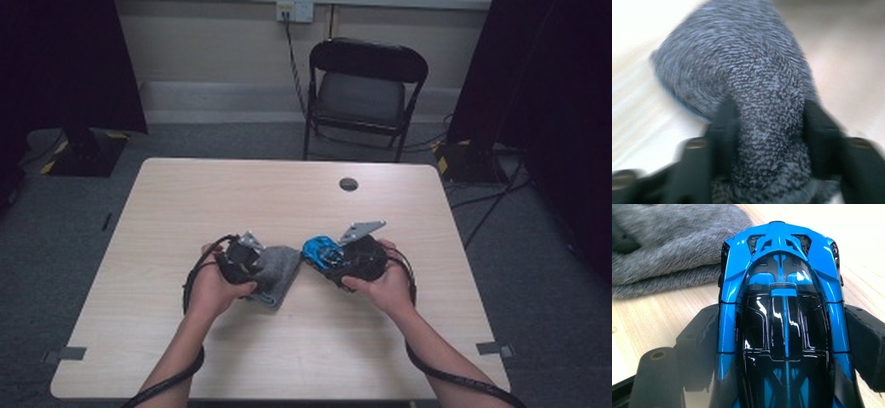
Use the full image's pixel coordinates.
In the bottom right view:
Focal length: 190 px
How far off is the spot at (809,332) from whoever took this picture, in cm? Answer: roughly 7.5 cm
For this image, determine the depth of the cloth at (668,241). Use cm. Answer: roughly 16.1 cm
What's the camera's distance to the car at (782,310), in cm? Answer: roughly 7.7 cm
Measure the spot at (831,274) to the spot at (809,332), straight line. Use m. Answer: roughly 0.030 m
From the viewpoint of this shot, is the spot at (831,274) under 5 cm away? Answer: no
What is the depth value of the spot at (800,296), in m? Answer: roughly 0.079 m
